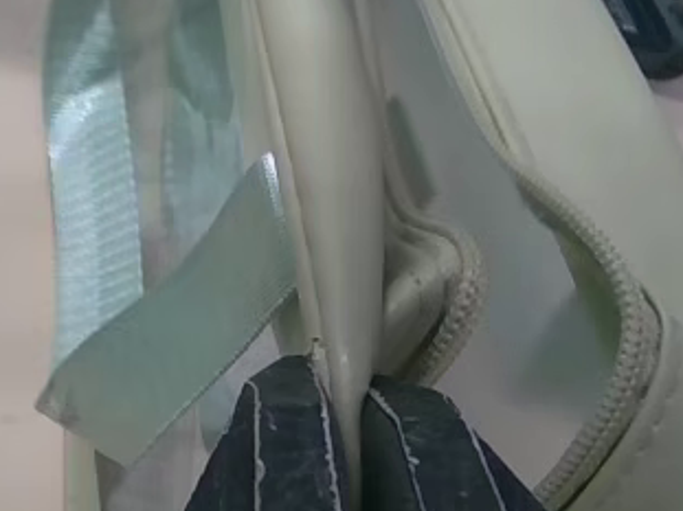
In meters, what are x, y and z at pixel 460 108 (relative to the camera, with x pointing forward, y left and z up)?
(0.126, -0.017, 0.021)

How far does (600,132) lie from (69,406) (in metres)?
0.097

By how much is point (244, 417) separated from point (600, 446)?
0.041 m

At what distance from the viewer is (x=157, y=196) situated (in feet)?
0.596

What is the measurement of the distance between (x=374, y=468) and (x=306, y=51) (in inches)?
1.94

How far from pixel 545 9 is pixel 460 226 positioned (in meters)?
0.054

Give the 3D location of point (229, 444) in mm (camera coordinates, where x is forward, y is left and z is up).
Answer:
(75, 10, -17)

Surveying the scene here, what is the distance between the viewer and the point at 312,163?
9.7 centimetres

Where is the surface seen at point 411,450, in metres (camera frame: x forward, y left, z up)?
(0.074, -0.006, -0.017)

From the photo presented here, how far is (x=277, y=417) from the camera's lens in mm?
77

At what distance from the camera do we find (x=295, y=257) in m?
0.097

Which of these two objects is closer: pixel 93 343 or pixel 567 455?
pixel 567 455

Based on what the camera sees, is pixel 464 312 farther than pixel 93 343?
No

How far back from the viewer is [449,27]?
0.432ft

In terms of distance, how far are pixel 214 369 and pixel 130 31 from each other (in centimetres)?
11.4

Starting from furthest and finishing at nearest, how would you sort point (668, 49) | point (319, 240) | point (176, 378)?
point (668, 49) → point (176, 378) → point (319, 240)

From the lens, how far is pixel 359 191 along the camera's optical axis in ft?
0.319

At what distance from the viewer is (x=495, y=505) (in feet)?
0.228

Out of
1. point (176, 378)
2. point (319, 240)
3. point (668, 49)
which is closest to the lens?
point (319, 240)

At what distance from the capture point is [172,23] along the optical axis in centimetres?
19.5

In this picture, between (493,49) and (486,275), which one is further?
(493,49)

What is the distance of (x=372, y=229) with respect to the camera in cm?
9.7
